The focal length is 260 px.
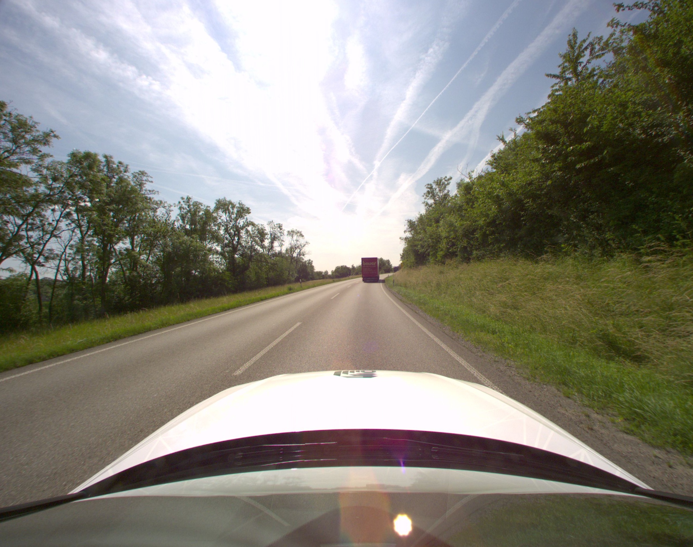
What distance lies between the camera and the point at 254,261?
2421 inches

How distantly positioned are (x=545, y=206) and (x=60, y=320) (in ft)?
114

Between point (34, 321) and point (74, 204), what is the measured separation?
8.92 metres

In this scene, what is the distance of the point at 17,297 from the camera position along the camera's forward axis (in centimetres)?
1884

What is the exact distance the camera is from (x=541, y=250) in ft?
34.6

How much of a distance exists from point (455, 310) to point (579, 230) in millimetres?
4611

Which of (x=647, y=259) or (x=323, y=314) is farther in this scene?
(x=323, y=314)

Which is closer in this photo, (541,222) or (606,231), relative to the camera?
(606,231)

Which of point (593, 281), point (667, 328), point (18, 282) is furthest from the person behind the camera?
point (18, 282)

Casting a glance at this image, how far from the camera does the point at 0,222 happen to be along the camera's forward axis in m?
18.0

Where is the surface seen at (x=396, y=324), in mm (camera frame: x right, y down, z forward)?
(1323, 1530, 7674)

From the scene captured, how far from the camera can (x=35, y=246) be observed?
19540mm

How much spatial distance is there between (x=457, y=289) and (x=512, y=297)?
497cm

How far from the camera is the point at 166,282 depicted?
33.9 meters

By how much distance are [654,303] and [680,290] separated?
1.48ft

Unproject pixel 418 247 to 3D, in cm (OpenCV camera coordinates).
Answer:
(899, -327, 3453)

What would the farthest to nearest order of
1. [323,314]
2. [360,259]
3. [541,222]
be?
[360,259], [541,222], [323,314]

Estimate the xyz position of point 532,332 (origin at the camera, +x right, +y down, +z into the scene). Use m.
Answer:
(4.25, 1.40, 6.07)

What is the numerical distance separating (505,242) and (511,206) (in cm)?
185

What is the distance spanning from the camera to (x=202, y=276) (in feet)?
137

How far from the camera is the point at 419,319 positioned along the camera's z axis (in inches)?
331

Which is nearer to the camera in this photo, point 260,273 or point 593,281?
point 593,281

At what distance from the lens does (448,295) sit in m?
13.8
